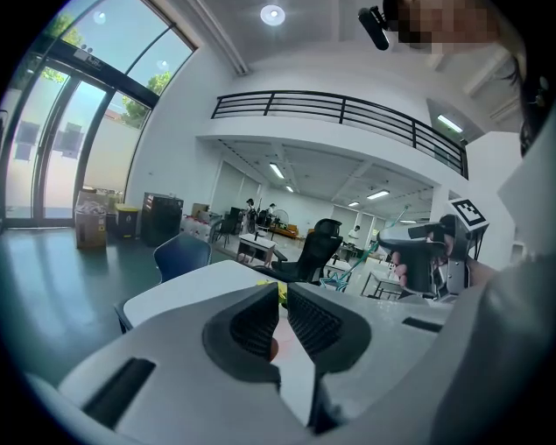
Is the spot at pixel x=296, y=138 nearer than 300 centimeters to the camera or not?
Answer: Yes.
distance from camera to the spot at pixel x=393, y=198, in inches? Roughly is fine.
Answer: ~136 inches.
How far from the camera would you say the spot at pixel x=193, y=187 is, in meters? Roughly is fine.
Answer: ~3.00 meters.
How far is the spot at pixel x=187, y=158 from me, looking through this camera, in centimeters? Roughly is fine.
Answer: ~259 centimeters.
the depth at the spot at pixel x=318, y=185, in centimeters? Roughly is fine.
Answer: ~436 centimeters.
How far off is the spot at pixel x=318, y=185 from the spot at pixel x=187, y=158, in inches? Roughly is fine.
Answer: ~156 inches.
